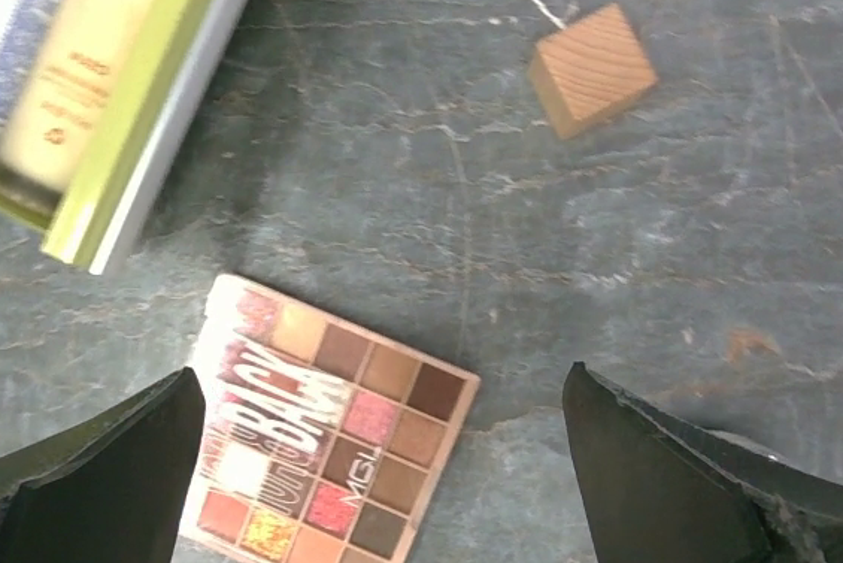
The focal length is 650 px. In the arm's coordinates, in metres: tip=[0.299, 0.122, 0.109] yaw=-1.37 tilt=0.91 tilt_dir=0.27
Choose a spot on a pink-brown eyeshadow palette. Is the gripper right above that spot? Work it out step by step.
Pink-brown eyeshadow palette: at (337, 406)
Spot straight below the gripper: (406, 359)
Offset right in the image ≈ -0.026 m
Offset up in the image ≈ -0.018 m
Image right, in the arm's axes = (cos(yaw), sin(yaw)) = (cos(-1.37), sin(-1.37)) = (0.199, -0.980)
Image up, in the arm's axes = (-sin(yaw), cos(yaw)) = (0.980, 0.199)
Move = offset right × image right + offset up × image up = -0.026 × (0.199, -0.980) + (-0.018) × (0.980, 0.199) = (-0.023, 0.022) m
Target = tip + move = (0.299, 0.122) + (-0.023, 0.022) = (0.276, 0.144) m
Length of the move = √((-0.023)² + 0.022²) = 0.032 m
Lined up (within 0.02 m)? 0.032 ≥ 0.02, so no
